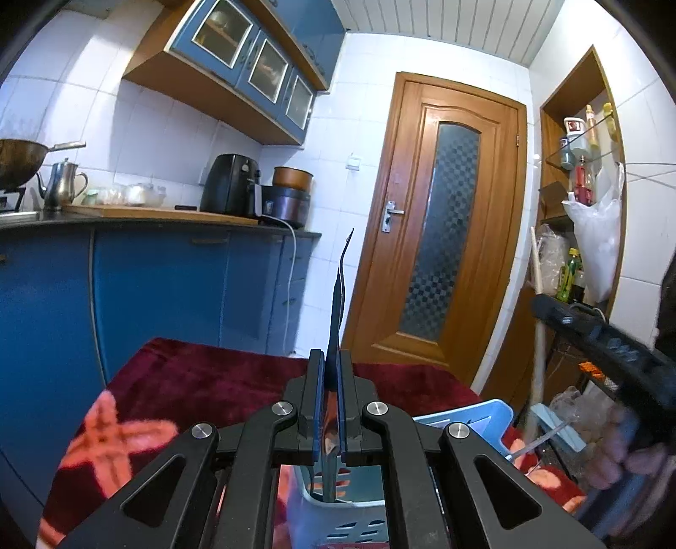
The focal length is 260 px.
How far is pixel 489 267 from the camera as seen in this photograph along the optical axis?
1.25 m

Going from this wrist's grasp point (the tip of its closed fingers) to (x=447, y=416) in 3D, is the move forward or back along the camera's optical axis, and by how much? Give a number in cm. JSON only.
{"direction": "forward", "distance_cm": 4.5}

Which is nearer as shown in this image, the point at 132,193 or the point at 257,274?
the point at 132,193

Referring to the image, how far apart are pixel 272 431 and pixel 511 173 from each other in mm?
1628

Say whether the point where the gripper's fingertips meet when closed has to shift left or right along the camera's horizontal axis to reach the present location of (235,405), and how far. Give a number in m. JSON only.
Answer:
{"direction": "left", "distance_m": 0.117}

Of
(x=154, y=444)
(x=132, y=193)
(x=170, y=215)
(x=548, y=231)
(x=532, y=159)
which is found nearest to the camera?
(x=154, y=444)

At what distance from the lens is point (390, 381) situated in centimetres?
41.4

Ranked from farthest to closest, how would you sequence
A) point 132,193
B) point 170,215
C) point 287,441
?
point 132,193 > point 170,215 > point 287,441

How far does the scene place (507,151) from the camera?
1.10 metres

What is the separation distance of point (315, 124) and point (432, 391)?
1573mm

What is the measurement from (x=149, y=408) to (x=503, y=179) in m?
1.67

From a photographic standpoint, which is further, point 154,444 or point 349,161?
point 349,161

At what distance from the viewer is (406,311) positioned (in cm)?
143.1

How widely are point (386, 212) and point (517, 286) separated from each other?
2.778ft

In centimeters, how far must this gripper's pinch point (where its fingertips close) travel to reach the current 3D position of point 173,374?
28.3

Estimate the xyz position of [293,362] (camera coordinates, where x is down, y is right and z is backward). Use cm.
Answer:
(12.2, -6.4, -41.7)

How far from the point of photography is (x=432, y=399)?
1.232 ft

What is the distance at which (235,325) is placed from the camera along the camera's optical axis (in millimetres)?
927

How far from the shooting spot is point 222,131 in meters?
1.12

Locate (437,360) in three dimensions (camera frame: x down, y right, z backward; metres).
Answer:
(0.419, 0.615, -1.405)

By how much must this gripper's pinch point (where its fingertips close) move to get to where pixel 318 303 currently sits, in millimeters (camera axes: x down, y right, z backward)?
(52, -83, -1437)

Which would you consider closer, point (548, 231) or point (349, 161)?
point (548, 231)

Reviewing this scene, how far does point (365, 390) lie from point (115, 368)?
637 mm

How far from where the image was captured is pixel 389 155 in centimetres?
130.9

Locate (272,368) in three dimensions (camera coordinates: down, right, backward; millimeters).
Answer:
(123, -92, -386)

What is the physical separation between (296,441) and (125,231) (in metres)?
0.56

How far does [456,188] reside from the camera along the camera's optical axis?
1.24 m
